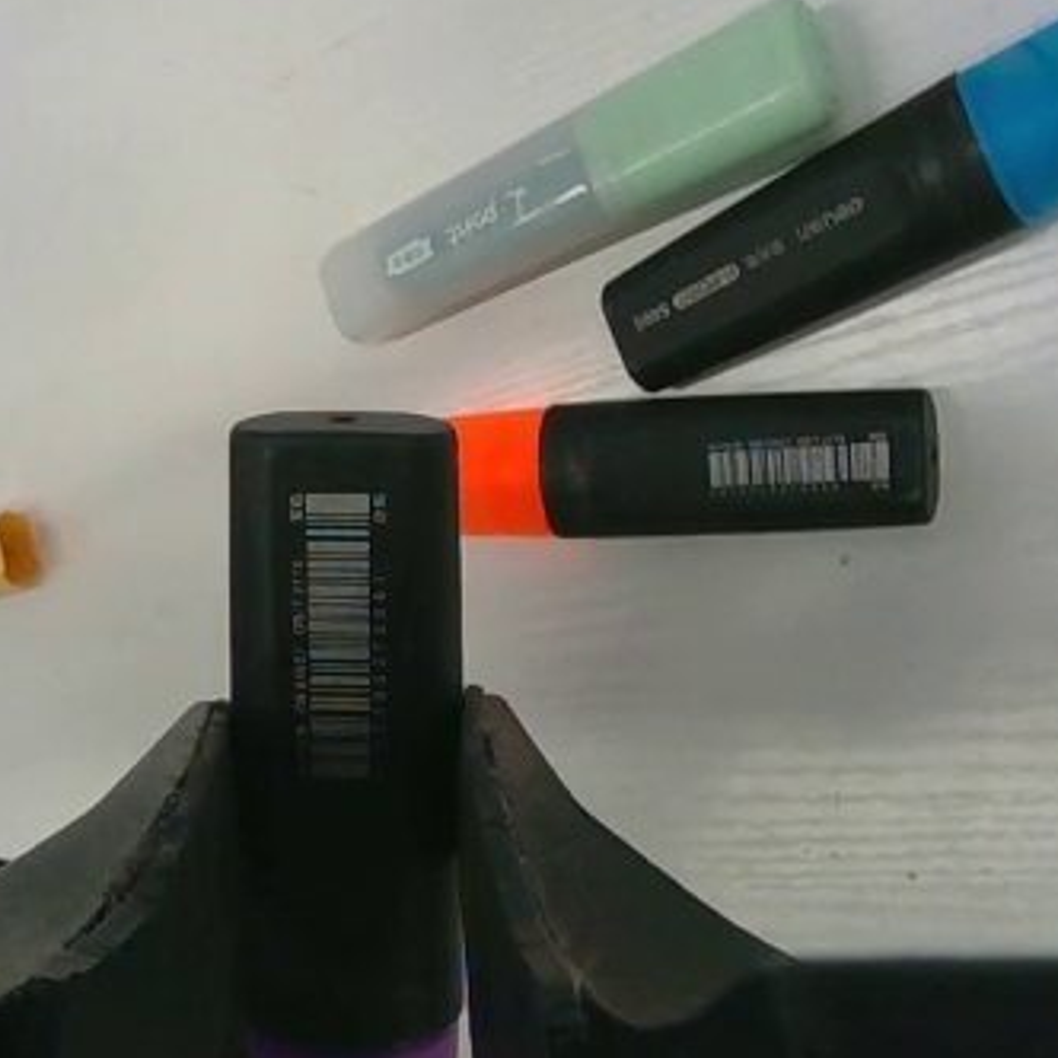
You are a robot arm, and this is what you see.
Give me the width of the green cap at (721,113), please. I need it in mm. 26 mm.
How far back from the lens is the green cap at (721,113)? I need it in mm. 218 mm.
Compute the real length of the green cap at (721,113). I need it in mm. 46 mm.
